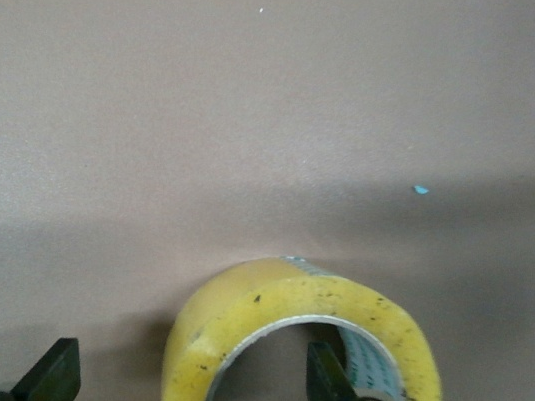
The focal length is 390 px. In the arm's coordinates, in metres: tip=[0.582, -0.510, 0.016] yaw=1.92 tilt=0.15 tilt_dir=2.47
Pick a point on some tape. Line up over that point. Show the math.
Tape: pixel (294, 307)
Spot straight below the gripper: (193, 362)
Offset right in the picture ≈ 0.034 m
Offset up in the picture ≈ 0.029 m
Picture right, in the arm's axes = (cos(yaw), sin(yaw)) = (cos(1.92), sin(1.92)) = (-0.342, 0.940)
Picture up, in the arm's axes = (-sin(yaw), cos(yaw)) = (-0.940, -0.342)
Move = offset right * picture right + offset up * picture up = 0.034 * (-0.342, 0.940) + 0.029 * (-0.940, -0.342) = (-0.039, 0.022) m
Goal = tip + move = (0.582, -0.510) + (-0.039, 0.022) = (0.543, -0.488) m
Distance to move = sqrt((-0.039)^2 + 0.022^2) = 0.045 m
Lined up to begin with (within 0.02 m)? 0.045 >= 0.02, so no
